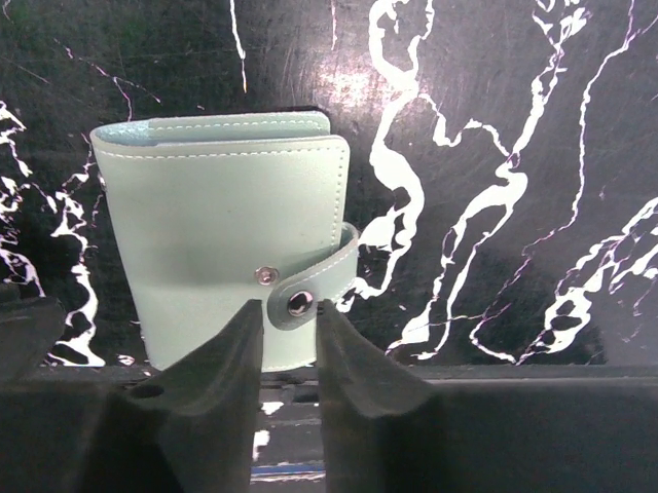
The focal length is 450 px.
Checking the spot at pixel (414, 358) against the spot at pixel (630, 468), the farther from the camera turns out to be the spot at pixel (414, 358).
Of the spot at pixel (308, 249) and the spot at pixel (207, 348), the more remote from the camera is the spot at pixel (308, 249).
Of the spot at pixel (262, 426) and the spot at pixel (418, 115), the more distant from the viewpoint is the spot at pixel (262, 426).
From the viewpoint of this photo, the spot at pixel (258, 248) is 155 mm away.
